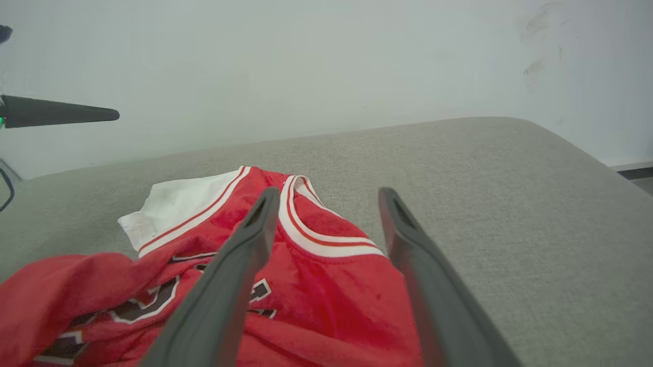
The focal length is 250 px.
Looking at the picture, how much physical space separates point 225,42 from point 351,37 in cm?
25.2

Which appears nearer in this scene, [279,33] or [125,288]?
[125,288]

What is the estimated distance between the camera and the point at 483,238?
216mm

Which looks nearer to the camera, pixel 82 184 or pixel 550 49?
pixel 82 184

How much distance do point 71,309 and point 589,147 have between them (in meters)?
0.986

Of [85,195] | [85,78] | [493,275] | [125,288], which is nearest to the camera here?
[125,288]

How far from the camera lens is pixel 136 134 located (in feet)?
1.992

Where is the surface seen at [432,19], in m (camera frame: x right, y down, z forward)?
(0.205, -0.312, 0.471)

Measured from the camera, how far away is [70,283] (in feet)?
0.425

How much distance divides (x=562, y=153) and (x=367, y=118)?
14.28 inches

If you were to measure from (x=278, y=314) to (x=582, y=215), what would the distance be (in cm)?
28.6

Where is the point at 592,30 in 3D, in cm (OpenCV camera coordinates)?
(54.9, -31.1, 47.5)

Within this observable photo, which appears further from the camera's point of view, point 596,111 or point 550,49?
point 596,111

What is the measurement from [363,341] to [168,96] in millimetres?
625

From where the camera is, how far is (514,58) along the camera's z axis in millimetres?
507

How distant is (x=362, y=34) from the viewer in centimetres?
48.7

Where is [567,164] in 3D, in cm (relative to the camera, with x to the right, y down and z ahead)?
(28.9, -2.0, 28.8)

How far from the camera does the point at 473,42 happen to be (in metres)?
0.491

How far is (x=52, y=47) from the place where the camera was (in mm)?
492

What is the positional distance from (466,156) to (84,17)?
28.99 inches

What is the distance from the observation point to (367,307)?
0.486 feet

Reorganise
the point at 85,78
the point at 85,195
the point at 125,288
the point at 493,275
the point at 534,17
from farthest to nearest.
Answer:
the point at 85,78 > the point at 534,17 > the point at 85,195 > the point at 493,275 > the point at 125,288

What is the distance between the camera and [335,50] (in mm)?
503
